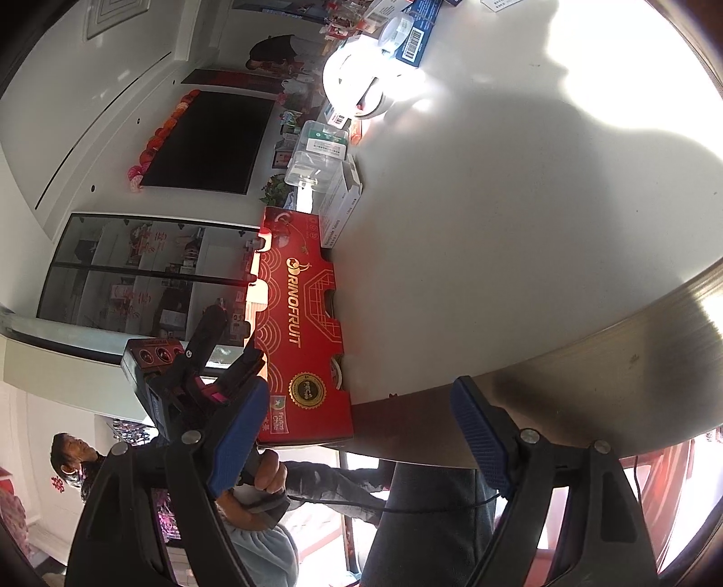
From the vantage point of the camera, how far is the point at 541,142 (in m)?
0.09

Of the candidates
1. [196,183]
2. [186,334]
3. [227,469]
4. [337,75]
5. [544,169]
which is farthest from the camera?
[196,183]

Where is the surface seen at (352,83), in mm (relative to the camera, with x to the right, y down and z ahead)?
(-8, -232, 226)

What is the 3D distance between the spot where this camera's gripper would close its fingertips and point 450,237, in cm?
9.3

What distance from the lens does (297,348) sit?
0.899 feet

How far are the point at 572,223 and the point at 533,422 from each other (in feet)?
0.27

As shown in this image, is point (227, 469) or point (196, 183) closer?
point (227, 469)

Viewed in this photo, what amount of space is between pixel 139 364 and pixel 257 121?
3.30 metres

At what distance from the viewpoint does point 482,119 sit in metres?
0.12

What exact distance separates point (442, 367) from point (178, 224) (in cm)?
213.6

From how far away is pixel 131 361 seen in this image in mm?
193

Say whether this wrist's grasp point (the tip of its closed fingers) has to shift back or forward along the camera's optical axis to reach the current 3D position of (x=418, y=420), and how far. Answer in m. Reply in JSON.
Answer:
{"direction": "forward", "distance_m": 0.043}

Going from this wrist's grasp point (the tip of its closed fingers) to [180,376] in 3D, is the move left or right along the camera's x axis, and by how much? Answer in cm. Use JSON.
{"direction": "left", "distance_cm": 12.2}

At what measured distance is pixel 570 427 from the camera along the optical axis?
0.08 m

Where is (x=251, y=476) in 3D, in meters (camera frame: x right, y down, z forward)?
(-0.100, 0.160, 0.205)

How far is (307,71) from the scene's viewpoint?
2.76 meters

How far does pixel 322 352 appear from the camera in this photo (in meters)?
0.28

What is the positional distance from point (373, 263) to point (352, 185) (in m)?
0.09

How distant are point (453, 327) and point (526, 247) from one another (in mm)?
63

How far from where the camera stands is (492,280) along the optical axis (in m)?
0.12

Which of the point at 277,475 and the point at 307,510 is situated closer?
the point at 277,475

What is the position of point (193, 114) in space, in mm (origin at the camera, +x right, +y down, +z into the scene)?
(-1891, -2136, 2169)

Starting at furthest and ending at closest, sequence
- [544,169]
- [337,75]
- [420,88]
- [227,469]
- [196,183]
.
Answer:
[196,183]
[337,75]
[420,88]
[544,169]
[227,469]

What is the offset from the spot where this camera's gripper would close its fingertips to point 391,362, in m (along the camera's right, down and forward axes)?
(0.022, 0.009, 0.077)

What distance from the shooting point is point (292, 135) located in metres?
2.56

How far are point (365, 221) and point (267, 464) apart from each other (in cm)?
25.5

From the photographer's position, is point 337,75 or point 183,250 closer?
point 337,75
